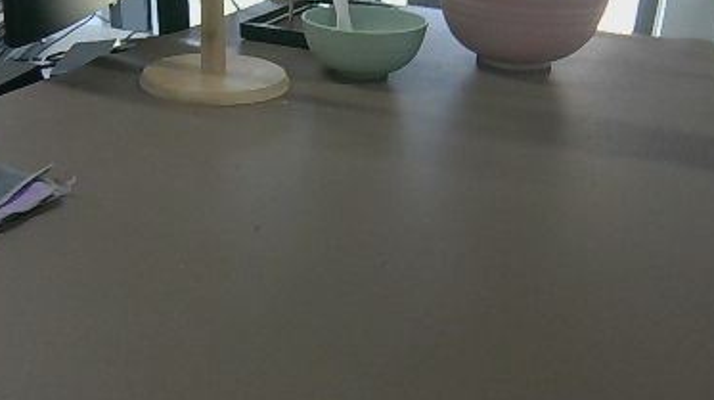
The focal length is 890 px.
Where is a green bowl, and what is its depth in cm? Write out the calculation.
Position in the image: (381, 43)
Edge pixels: (309, 42), (422, 42)
Apparent size = 422 - 309 = 113 px
True size ~ 11.7 cm
Depth = focal length * true size / apparent size = 890 * 11.7 / 113 = 92.2 cm
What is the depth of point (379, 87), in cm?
91.2
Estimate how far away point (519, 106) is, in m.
0.874
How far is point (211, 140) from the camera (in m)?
0.753
